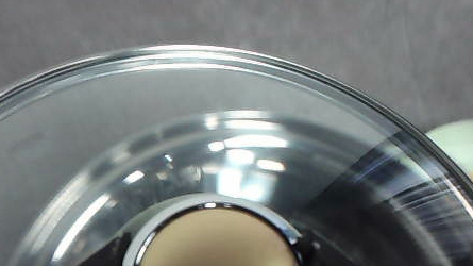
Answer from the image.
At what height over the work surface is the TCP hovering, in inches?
9.4
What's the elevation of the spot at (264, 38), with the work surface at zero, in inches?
0.0
